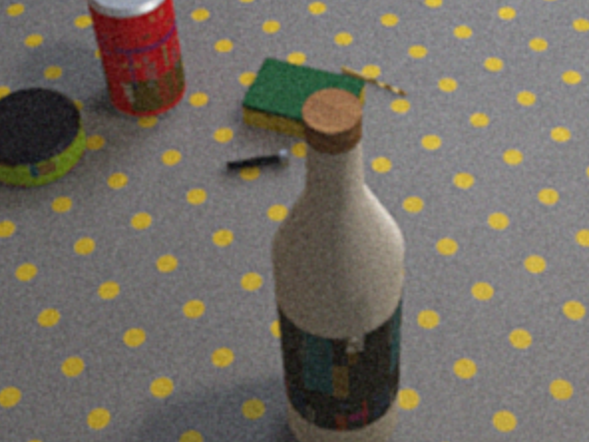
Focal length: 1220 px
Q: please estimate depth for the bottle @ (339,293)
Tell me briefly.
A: The scene depth at the bottle @ (339,293) is 67.3 cm.
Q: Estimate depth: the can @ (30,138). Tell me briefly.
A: The can @ (30,138) is at a depth of 96.7 cm.
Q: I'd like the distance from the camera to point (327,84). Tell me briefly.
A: Point (327,84) lies at roughly 100.0 cm from the camera.
